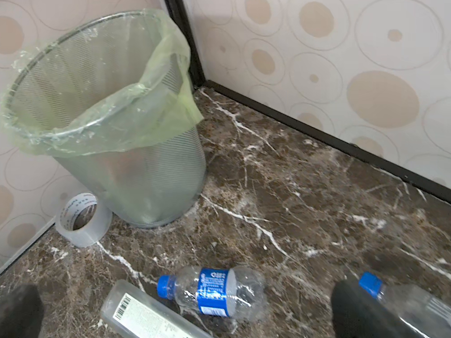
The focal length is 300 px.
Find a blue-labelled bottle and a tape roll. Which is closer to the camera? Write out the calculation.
Blue-labelled bottle: pixel (215, 291), depth ~ 40.5 cm
Tape roll: pixel (84, 235), depth ~ 55.4 cm
Comparison: 40.5 < 55.4
Answer: blue-labelled bottle
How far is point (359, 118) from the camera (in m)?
0.530
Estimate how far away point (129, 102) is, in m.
0.339
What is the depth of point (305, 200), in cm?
50.8
